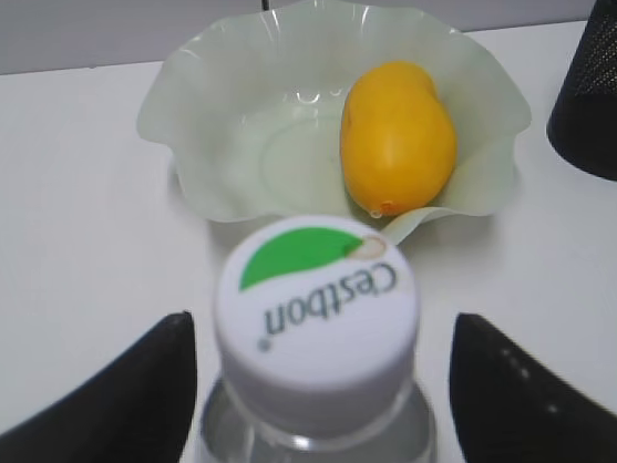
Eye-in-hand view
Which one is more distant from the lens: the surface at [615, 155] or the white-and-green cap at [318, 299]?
the surface at [615, 155]
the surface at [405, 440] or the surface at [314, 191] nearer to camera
the surface at [405, 440]
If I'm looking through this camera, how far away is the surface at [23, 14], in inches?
about 14.9 inches
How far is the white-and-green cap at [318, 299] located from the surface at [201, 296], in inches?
about 8.1 inches
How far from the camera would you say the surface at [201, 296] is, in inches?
about 11.1 inches
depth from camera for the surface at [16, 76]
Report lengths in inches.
about 16.0 inches
